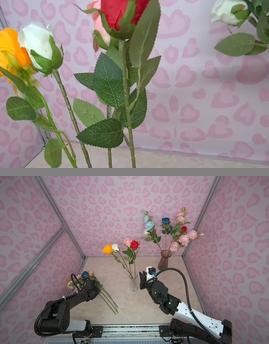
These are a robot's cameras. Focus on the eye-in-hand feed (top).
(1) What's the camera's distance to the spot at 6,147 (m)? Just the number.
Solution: 0.714
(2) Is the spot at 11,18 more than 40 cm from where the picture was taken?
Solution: Yep
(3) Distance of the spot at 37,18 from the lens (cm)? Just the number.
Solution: 69.4
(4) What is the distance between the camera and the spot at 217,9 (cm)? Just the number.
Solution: 36.7
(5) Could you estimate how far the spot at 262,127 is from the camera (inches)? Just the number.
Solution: 22.2
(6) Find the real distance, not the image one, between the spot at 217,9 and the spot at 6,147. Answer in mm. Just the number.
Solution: 807
